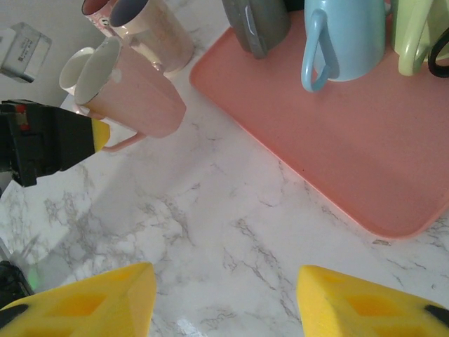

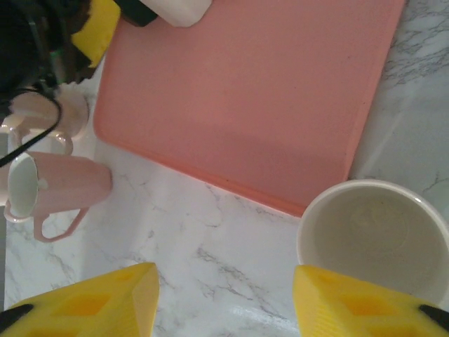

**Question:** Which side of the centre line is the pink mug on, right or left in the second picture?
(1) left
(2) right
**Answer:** 1

